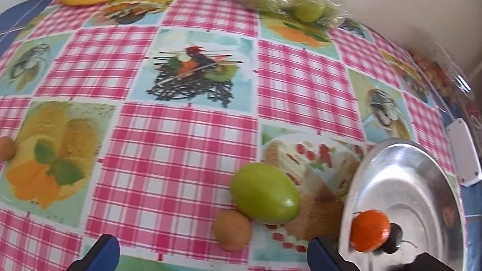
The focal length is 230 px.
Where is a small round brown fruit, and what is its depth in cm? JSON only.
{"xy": [230, 226], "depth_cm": 14.3}
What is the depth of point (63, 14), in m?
0.27
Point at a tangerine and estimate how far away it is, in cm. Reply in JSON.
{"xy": [370, 226], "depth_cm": 14.0}
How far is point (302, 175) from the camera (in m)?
0.18
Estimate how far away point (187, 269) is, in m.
0.15
